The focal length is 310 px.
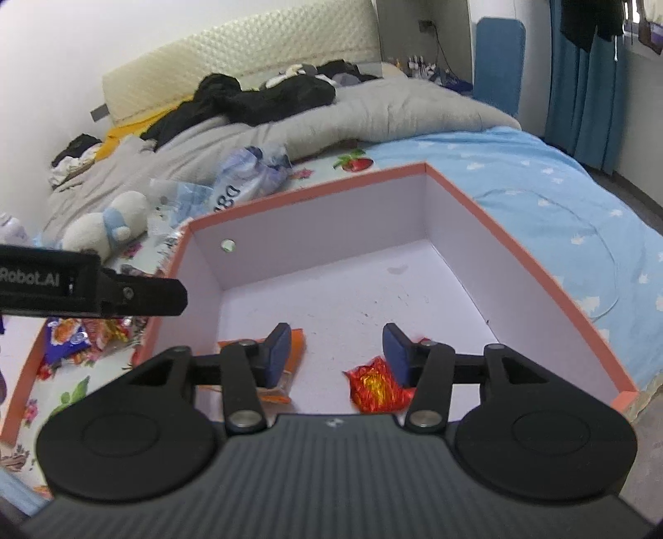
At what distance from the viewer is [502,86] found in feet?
4.058

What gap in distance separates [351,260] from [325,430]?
0.358m

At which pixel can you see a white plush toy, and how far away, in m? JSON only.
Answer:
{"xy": [111, 226], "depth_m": 0.495}

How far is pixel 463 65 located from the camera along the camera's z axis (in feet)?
4.813

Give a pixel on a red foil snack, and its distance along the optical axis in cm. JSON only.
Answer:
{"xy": [375, 383], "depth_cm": 24.4}

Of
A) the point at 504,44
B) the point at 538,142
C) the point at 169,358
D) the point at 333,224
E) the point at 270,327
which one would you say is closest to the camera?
the point at 169,358

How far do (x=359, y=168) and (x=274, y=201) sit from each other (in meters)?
0.313

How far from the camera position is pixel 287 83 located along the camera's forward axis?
86.5 centimetres

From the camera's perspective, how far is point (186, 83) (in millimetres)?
1498

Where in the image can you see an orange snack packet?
(295, 344)

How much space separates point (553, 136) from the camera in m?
1.722

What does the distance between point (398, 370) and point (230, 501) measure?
0.077m

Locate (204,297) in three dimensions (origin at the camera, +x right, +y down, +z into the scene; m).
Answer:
(-0.157, 0.049, 0.340)

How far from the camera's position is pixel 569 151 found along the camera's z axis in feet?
5.345

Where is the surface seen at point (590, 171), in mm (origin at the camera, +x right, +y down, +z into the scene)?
(1743, -585, 1505)

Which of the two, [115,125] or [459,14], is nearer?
[459,14]

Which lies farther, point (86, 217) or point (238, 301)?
point (86, 217)

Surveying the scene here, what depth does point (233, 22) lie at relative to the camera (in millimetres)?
1359

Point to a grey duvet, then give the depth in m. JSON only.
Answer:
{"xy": [373, 108], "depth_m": 0.690}

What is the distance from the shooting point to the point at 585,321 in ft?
0.464

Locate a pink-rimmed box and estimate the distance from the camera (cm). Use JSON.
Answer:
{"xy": [538, 282], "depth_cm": 18.8}

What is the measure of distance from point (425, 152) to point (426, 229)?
30.2 centimetres
